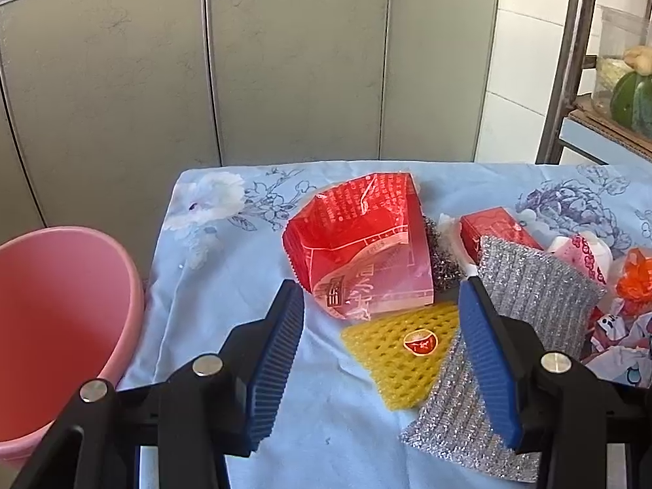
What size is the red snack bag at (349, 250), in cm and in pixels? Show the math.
Real size ≈ 7.8 cm
Opposite edges: (292, 264), (425, 233)
Apparent size = √((425 - 292)² + (264 - 233)²) = 137 px
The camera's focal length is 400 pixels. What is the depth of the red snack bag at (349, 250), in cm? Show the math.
Distance = focal length × real size / apparent size = 400 × 7.8 / 137 = 22.8 cm
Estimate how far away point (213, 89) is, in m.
0.686
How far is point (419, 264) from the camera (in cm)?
23.0
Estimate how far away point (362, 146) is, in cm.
97.4
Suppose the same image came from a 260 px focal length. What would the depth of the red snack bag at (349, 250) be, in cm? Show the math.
Distance = focal length × real size / apparent size = 260 × 7.8 / 137 = 14.8 cm
